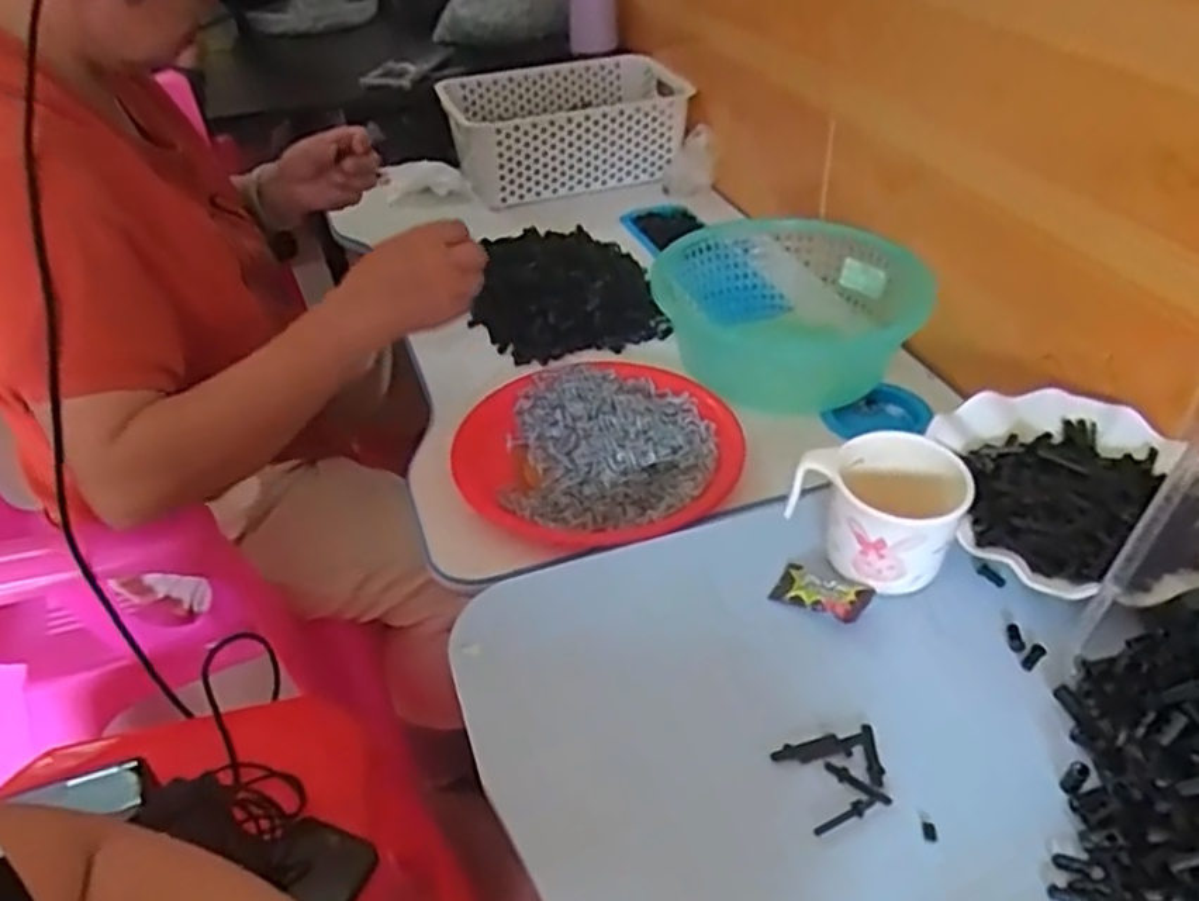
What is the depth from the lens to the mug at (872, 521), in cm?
53.8
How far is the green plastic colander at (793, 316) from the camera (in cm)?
82.4
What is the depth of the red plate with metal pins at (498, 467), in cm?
73.6
